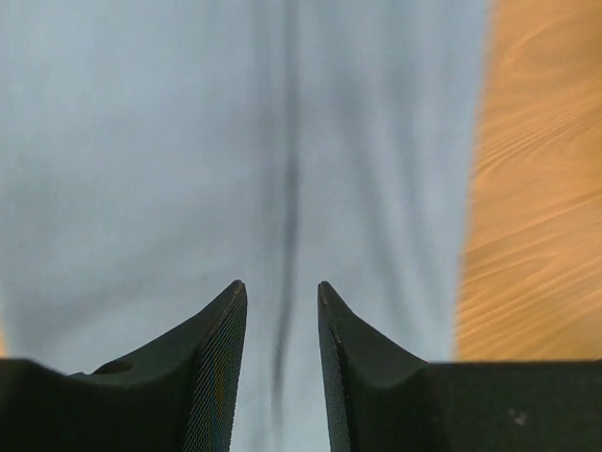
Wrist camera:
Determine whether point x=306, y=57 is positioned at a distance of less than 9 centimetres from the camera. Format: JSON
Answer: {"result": false}
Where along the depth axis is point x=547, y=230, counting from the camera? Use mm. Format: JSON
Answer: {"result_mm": 283}
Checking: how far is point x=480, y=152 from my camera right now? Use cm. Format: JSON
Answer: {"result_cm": 25.1}
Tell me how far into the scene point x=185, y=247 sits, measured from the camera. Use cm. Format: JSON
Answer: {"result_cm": 20.3}
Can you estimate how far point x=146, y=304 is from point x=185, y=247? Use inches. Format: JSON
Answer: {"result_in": 1.4}
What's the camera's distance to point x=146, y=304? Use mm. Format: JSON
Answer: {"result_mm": 202}
